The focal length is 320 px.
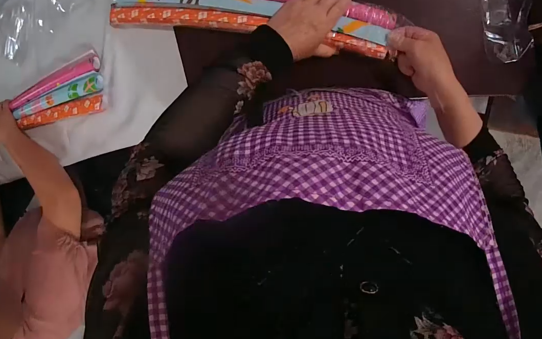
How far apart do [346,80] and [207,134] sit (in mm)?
2202

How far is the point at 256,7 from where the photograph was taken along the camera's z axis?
0.42 meters

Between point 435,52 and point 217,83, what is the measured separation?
286mm

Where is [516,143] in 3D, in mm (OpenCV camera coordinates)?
(1142, -149, 1150)

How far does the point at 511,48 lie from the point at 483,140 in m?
0.21

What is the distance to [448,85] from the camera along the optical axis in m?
0.35

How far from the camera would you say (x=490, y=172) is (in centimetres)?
32.0

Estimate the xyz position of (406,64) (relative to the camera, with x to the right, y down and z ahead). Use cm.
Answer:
(18.9, -15.6, 40.6)

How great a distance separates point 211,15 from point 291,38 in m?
0.14

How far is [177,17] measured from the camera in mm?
438

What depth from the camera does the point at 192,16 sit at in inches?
17.06

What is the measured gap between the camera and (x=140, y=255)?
207 millimetres

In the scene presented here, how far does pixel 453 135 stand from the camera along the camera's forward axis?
35.9cm

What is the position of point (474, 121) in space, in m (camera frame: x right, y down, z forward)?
(0.260, -0.068, 0.343)

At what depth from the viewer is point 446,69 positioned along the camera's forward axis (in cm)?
35.8

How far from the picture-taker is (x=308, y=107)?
377 millimetres
